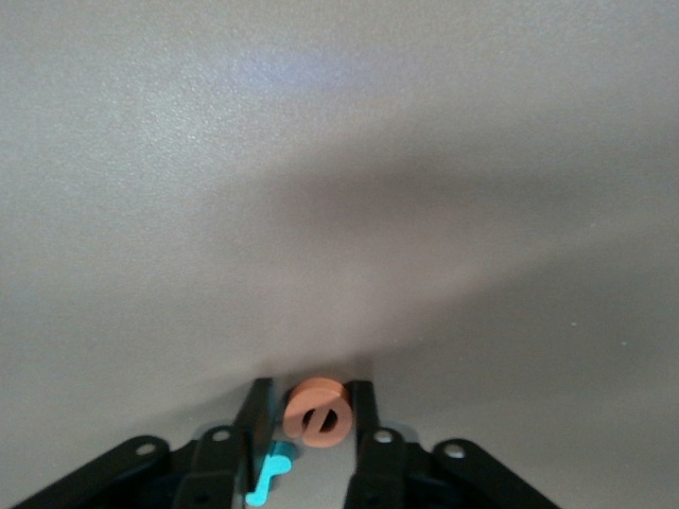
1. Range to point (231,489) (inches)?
The depth of point (231,489) is 3.5 inches.
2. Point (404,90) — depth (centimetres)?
The camera is separated from point (404,90) by 13.2 centimetres.
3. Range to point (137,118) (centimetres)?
Along the camera's viewing axis, point (137,118) is 13.5 centimetres out.
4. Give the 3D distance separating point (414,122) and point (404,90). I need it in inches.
The direct distance between point (414,122) and point (404,90) works out to 0.4 inches.
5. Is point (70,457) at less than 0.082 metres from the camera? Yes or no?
no
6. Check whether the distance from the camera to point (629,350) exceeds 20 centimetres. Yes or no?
no
